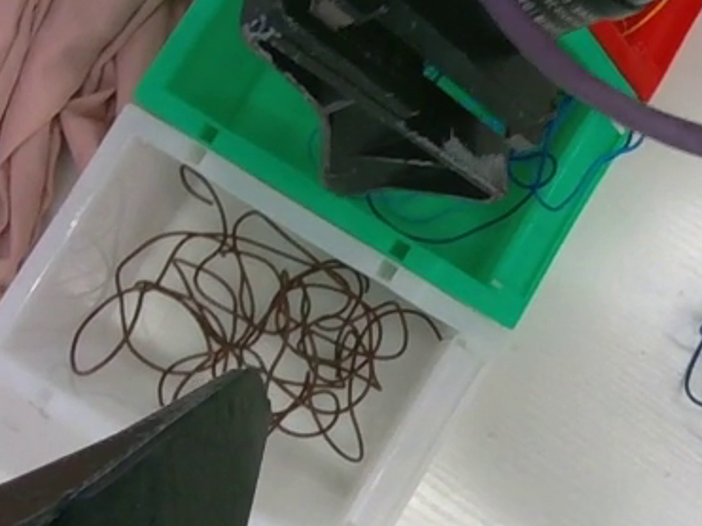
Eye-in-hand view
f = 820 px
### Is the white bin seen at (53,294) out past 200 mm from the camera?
Yep

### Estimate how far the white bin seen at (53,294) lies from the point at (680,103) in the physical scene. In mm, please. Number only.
298

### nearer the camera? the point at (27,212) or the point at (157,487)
point at (157,487)

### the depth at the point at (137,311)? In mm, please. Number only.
408

